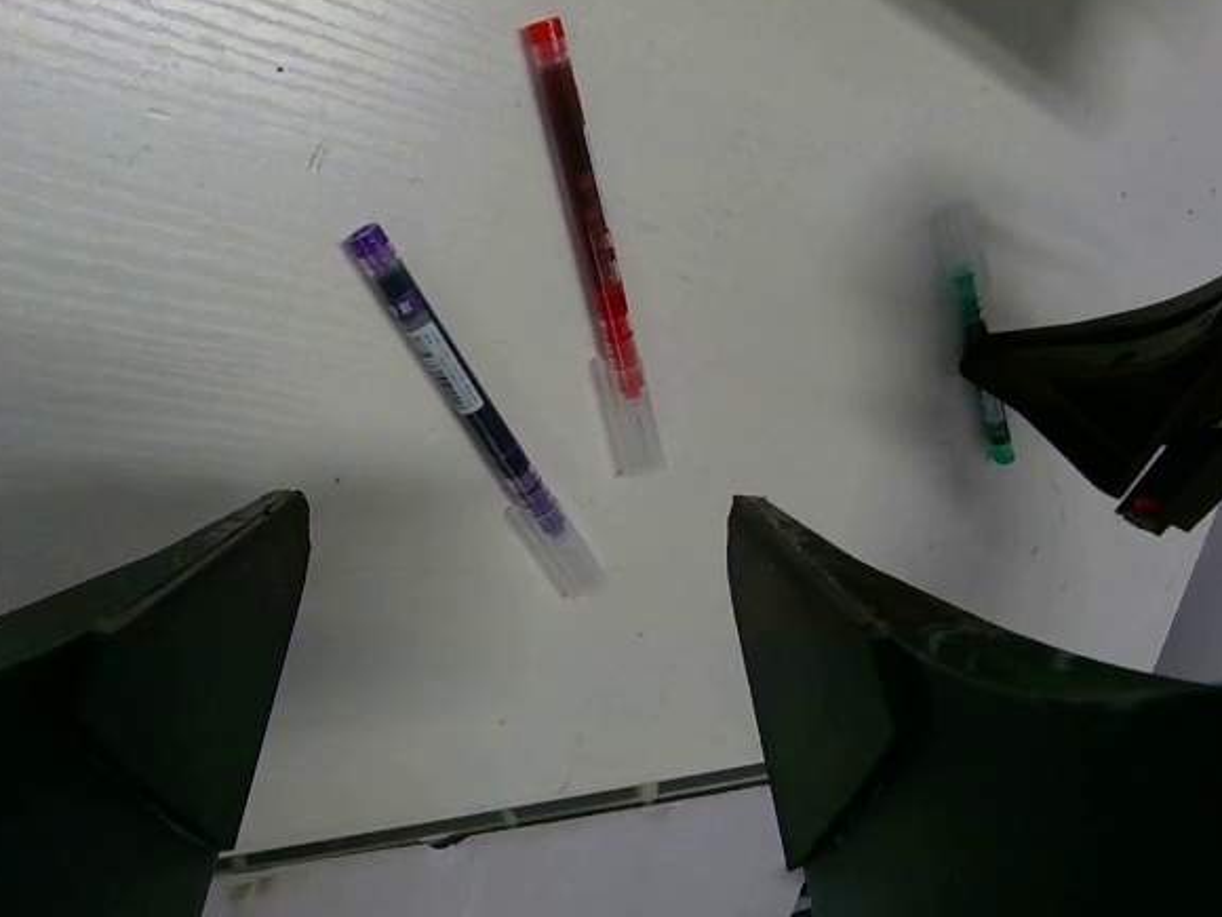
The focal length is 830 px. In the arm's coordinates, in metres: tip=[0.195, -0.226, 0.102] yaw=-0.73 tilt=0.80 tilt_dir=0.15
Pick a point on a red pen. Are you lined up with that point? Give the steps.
Red pen: at (622, 384)
Where the gripper would land if lowered straight down: (338, 398)
Error right in the image: about 0.090 m
Error up in the image: about -0.007 m
Image right, in the arm's axes = (cos(yaw), sin(yaw)) = (cos(-0.73), sin(-0.73)) = (0.745, -0.667)
Image up, in the arm's axes = (-sin(yaw), cos(yaw)) = (0.667, 0.745)
Move = error right * image right + error up * image up = 0.090 * (0.745, -0.667) + (-0.007) * (0.667, 0.745) = (0.062, -0.065) m
Goal = tip + move = (0.195, -0.226) + (0.062, -0.065) = (0.257, -0.291) m
Length of the move = sqrt(0.062^2 + (-0.065)^2) = 0.090 m
Lined up (within 0.02 m)? 0.090 >= 0.02, so no
